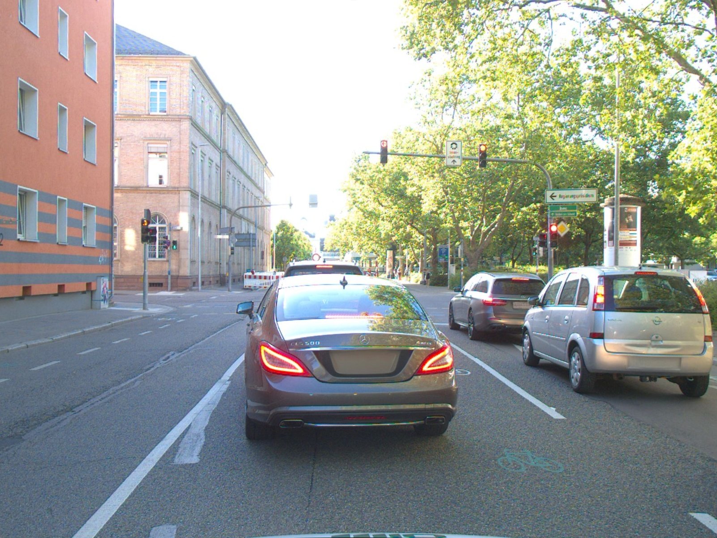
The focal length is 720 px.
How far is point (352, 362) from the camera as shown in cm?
572

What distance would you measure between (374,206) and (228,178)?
19436 mm

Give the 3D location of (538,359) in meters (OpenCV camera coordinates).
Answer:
(2.94, 1.41, 11.86)

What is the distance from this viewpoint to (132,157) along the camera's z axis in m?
43.9

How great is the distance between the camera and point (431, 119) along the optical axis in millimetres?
48229

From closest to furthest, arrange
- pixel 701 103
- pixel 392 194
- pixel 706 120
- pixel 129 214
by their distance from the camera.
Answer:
pixel 706 120
pixel 701 103
pixel 129 214
pixel 392 194

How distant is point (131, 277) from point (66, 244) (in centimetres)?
2207

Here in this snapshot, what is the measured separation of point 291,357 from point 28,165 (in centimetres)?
1668

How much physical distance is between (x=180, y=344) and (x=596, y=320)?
8817 mm

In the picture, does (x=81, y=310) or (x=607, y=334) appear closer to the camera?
(x=607, y=334)

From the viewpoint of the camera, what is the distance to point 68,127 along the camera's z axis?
22647 mm

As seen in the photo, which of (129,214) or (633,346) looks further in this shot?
(129,214)

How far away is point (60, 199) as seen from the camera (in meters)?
22.3

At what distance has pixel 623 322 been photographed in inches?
354

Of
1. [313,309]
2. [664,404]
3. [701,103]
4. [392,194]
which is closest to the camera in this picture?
[313,309]

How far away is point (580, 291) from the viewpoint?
9.45 meters

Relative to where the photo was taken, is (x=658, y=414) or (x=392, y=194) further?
(x=392, y=194)

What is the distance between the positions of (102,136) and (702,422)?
909 inches

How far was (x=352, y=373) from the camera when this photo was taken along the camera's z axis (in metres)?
5.67

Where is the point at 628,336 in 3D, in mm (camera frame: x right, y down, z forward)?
(3332, 789, 8987)

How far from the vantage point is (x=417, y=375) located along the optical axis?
18.7ft

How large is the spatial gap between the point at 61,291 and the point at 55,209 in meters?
2.56

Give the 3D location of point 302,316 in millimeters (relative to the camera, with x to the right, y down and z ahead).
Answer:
(-471, 379, 6058)
